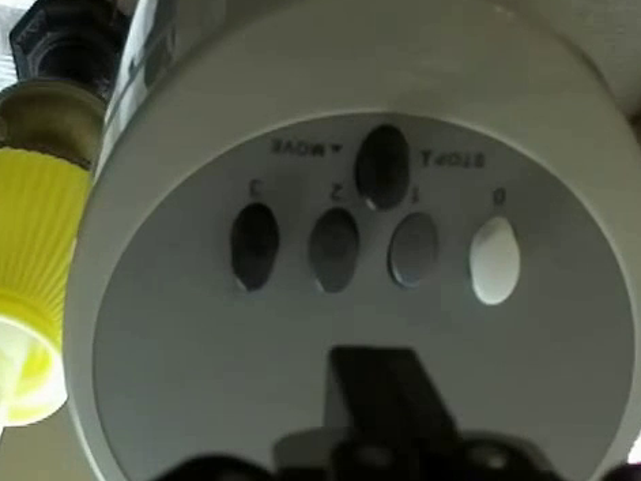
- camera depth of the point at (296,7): 21.3 centimeters.
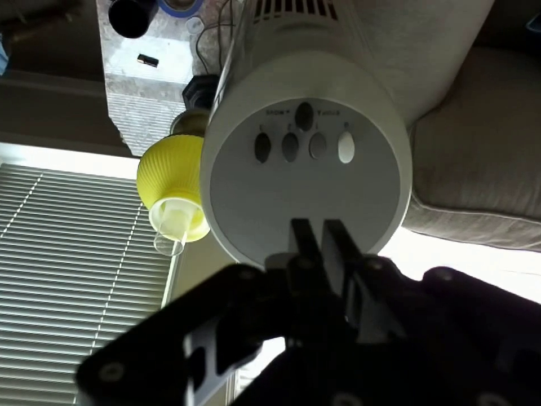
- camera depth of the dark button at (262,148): 26.8 centimeters.
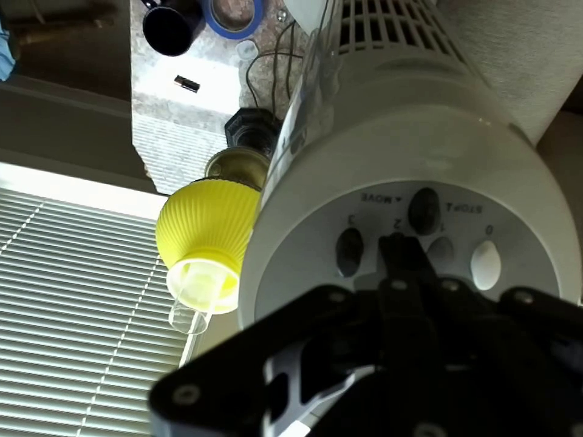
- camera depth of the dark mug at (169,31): 78.2 centimeters.
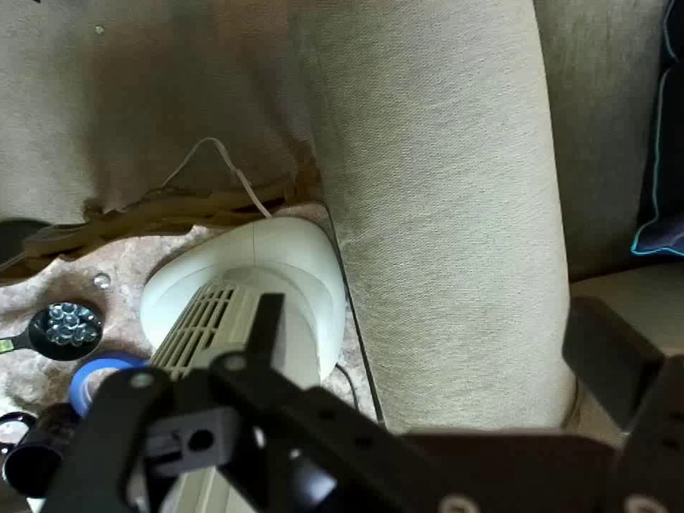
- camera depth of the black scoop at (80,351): 67.9 centimeters.
